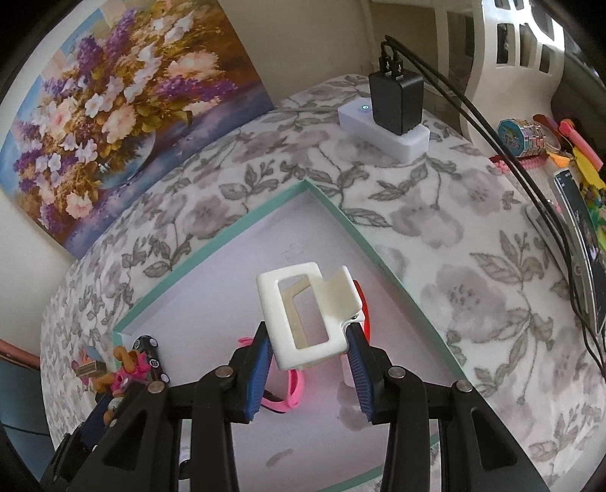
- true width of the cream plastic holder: 1.8 inches
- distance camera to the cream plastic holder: 4.3 inches
